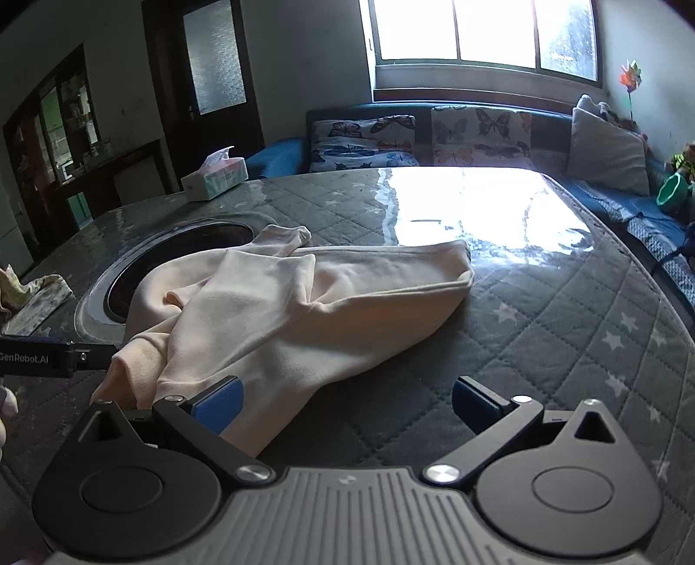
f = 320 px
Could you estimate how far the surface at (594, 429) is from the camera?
Somewhere near 6.3cm.

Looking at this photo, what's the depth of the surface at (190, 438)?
I'd say 6.4cm.

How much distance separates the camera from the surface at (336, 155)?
It's roughly 166.6cm from the lens.

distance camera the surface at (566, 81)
177.7cm or so.

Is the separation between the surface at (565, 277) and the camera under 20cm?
no

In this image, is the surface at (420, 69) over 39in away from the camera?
yes

